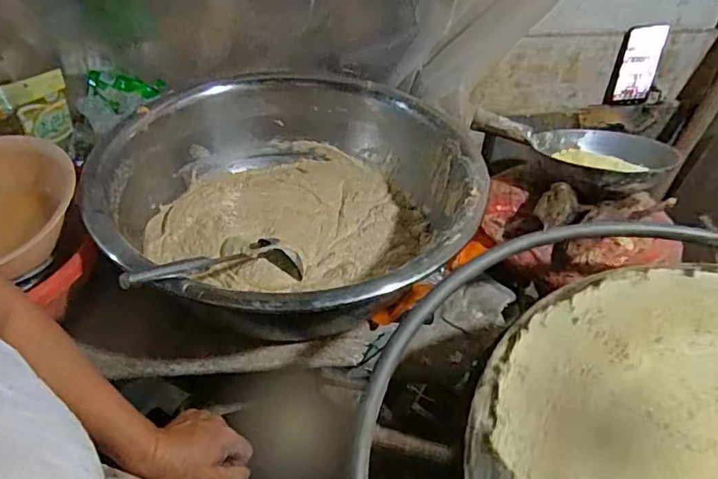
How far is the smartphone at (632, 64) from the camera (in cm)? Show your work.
Edges: (649, 24), (624, 104)
Physical span across the line of sight ≈ 17.1 cm
Apparent span = √((649 − 624)² + (104 − 24)²) = 84 px
Focal length ≈ 530 px
Distance = focal length × physical span / apparent span = 530 × 17.1 / 84 = 107.9 cm
